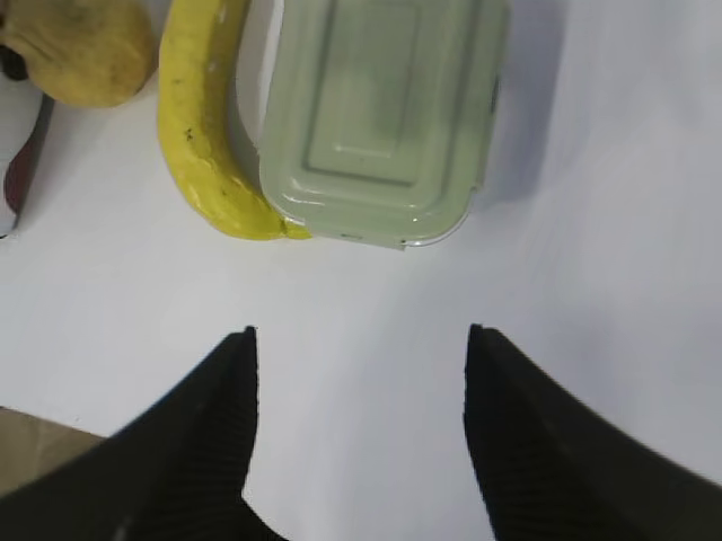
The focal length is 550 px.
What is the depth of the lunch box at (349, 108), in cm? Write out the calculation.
True size ≈ 10.6 cm
Edges: (267, 96), (492, 130)
Size in pixels = √((492 − 267)² + (130 − 96)²) = 228 px
Depth = focal length × true size ÷ size in pixels = 550 × 10.6 ÷ 228 = 25.6 cm
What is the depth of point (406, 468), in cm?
29.7
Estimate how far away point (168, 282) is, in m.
0.332
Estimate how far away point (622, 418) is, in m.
0.277
